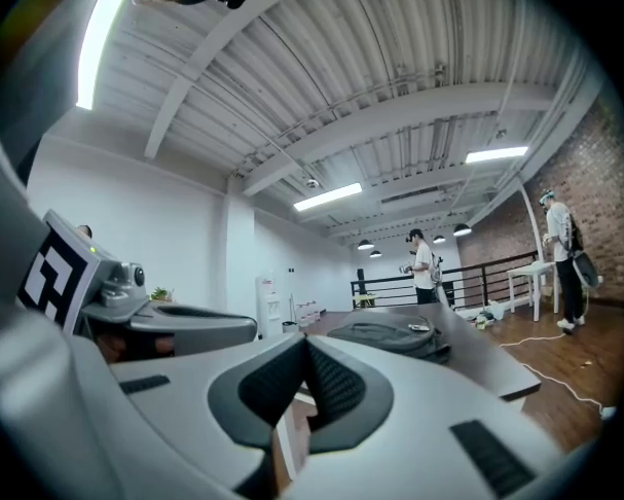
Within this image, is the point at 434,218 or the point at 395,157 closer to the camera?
the point at 395,157

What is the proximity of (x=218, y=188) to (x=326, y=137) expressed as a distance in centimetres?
194.3

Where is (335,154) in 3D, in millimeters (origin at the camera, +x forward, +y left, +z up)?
(2380, -410, 1620)

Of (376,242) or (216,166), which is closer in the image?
(216,166)

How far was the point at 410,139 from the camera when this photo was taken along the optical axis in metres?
1.99

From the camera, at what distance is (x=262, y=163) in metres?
2.38

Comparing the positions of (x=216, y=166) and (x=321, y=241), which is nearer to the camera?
(x=216, y=166)

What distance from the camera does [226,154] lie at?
2.04 m

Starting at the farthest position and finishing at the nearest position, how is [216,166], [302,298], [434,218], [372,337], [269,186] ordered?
[434,218]
[302,298]
[269,186]
[216,166]
[372,337]

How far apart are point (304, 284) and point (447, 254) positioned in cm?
527.1

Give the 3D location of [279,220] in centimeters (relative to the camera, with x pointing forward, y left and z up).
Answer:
(375.5, 81.9, 73.5)

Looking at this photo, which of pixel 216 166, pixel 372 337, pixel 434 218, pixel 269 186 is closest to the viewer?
pixel 372 337

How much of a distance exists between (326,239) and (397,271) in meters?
3.04

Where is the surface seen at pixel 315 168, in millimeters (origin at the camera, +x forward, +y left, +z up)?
(2640, -63, 1501)

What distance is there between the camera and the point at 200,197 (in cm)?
213.5

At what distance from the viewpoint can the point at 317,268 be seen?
16.093 feet

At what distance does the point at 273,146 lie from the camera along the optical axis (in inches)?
81.83

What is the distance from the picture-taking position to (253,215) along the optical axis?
277.0 centimetres

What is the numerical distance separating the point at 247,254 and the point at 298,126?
213.9cm

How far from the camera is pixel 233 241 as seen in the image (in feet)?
7.70

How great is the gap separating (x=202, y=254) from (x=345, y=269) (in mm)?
5557

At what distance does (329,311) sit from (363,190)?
12.949ft

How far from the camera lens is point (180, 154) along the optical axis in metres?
1.72
